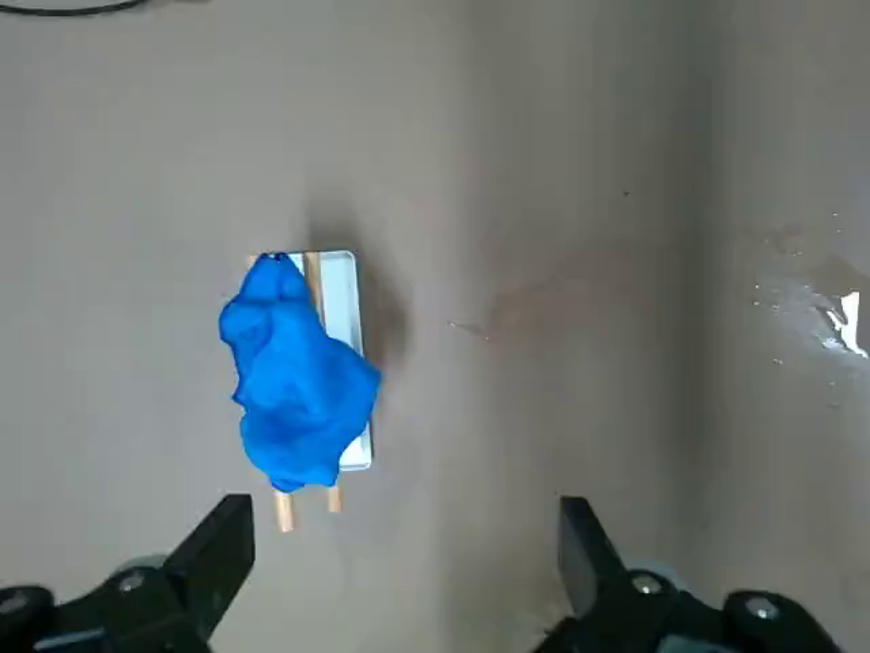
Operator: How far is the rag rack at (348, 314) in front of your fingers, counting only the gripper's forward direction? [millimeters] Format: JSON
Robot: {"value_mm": 410}
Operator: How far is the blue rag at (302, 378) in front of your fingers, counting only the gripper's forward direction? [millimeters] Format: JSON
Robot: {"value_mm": 255}
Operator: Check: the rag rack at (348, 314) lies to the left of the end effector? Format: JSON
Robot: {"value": true}
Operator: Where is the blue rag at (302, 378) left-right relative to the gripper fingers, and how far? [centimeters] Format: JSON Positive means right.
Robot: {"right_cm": -10.2}
